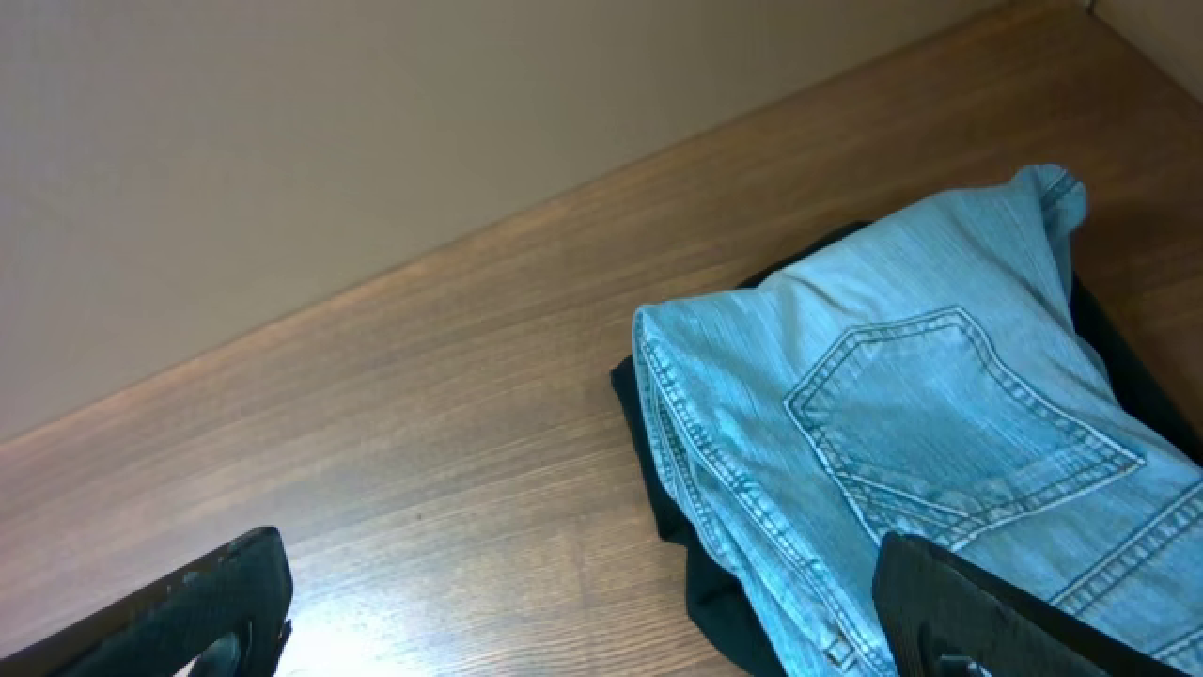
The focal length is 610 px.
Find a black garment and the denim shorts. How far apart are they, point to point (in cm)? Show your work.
Black garment: at (724, 583), depth ~ 31.8 cm
Denim shorts: at (903, 433), depth ~ 31.5 cm
Difference in the image plane ~ 12.1 cm
Depth difference = 31.8 - 31.5 = 0.3 cm
Total distance = sqrt(difference in the image plane**2 + depth difference**2) = sqrt(12.1**2 + 0.3**2) = 12.1 cm
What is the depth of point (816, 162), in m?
0.48
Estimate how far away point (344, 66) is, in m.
0.40
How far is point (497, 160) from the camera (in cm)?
50.2
